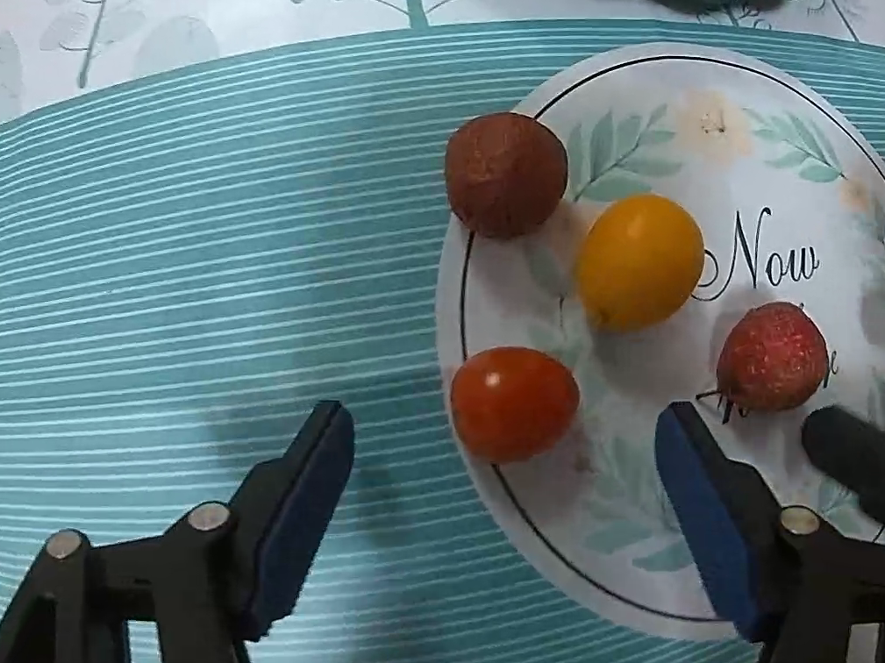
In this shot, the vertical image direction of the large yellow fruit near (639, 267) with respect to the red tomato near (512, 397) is up.
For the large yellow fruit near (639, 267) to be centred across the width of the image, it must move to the left.
